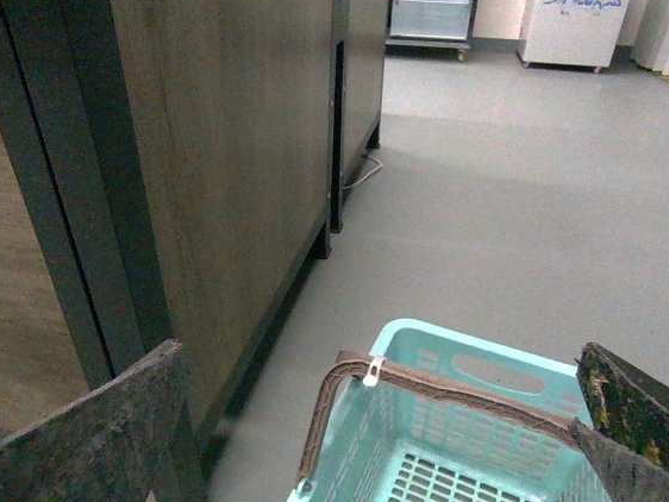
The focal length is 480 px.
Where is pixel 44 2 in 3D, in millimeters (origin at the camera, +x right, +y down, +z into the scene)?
(-154, -132, 251)

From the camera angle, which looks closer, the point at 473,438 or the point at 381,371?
the point at 381,371

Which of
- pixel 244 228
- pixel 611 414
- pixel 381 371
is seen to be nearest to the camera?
pixel 611 414

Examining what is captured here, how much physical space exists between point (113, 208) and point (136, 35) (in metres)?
0.122

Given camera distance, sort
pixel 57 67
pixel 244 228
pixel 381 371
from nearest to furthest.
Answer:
pixel 57 67
pixel 381 371
pixel 244 228

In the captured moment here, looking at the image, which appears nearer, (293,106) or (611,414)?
(611,414)

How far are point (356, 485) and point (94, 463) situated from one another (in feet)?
1.648

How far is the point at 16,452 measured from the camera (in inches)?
2.55

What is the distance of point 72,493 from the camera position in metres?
0.063

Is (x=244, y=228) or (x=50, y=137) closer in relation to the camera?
(x=50, y=137)

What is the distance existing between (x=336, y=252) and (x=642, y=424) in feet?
3.178

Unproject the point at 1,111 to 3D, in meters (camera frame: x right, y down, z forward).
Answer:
(-0.209, -0.088, 0.296)

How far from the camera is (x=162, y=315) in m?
0.388

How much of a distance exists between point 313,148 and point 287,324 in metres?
0.327

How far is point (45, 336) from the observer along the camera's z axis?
416 mm

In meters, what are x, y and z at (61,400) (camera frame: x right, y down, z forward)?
(-0.273, 0.149, 0.468)

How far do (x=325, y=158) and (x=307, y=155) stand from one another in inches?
5.68

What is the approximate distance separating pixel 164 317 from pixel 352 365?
0.160 m

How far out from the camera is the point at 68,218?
0.326 m

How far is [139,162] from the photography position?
13.42 inches

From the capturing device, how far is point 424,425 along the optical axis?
0.632 meters

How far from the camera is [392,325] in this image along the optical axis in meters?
0.574

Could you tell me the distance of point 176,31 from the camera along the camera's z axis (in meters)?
0.373
